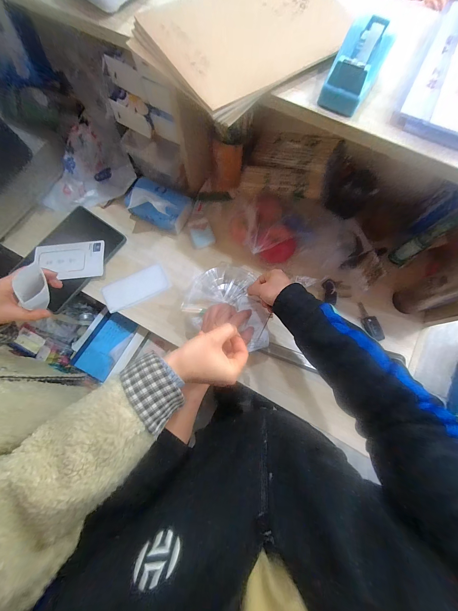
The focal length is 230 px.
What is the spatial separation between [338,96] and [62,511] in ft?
1.747

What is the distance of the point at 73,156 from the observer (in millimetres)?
577

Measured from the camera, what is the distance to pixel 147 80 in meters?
0.452

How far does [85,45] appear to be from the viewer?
0.451m

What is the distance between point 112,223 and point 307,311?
0.561m

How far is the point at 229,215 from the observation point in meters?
0.577

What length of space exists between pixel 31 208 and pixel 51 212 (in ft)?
0.147

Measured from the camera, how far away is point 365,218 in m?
0.571

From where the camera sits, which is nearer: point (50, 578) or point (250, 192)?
point (50, 578)

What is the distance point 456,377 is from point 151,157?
175.3 cm

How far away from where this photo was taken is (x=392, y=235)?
21.84 inches

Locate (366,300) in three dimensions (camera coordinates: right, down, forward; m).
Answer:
(0.337, -0.013, 0.564)

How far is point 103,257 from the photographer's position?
23.57 inches

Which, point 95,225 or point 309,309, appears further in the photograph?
point 95,225

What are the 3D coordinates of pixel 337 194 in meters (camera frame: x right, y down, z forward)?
(0.268, -0.275, 0.572)

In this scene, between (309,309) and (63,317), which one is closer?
(309,309)

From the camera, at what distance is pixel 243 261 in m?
0.594

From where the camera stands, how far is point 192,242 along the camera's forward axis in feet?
2.009

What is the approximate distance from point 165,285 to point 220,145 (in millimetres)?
364

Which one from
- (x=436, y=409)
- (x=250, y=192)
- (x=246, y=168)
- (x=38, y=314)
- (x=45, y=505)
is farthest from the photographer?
(x=246, y=168)

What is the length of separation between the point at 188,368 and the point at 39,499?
18.3 centimetres

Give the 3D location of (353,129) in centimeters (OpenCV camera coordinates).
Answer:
(15.0, -21.2, 27.9)

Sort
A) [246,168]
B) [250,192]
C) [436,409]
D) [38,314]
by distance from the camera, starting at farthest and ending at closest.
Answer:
[246,168] → [250,192] → [38,314] → [436,409]
